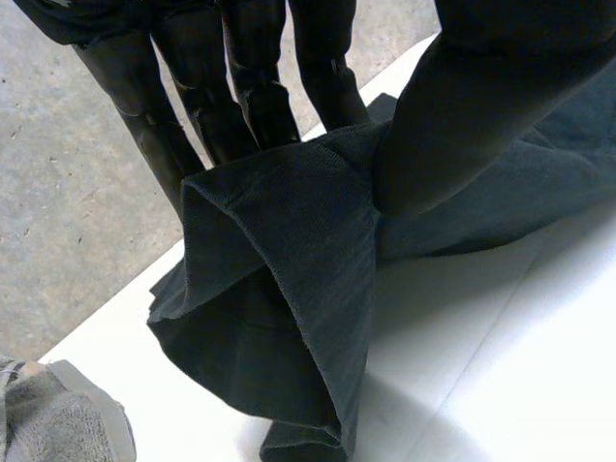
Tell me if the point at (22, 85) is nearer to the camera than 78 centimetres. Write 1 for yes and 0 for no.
1
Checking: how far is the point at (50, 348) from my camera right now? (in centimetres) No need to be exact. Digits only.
56
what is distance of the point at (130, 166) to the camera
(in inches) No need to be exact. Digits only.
23
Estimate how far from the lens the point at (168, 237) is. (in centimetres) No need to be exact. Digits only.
64
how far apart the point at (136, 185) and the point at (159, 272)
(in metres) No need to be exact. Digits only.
0.14
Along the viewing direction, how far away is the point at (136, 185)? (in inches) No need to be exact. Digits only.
24
